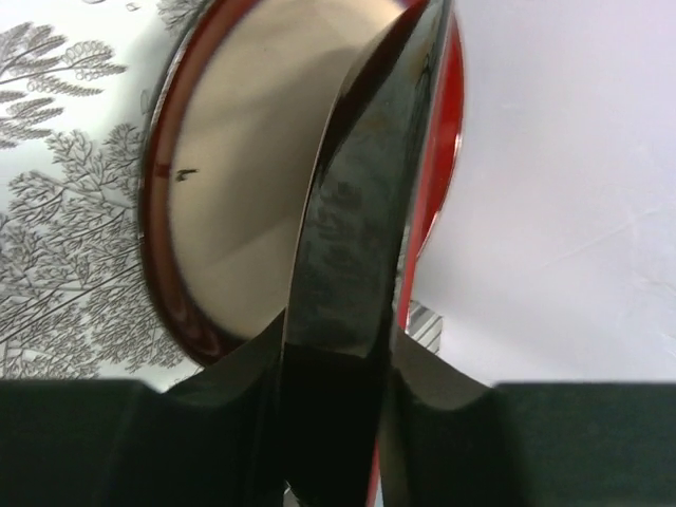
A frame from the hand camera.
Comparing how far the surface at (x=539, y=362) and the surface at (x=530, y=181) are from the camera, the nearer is the surface at (x=530, y=181).
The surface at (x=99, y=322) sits 15.1 cm from the camera.
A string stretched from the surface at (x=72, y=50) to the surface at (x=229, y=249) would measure 8.2 cm.
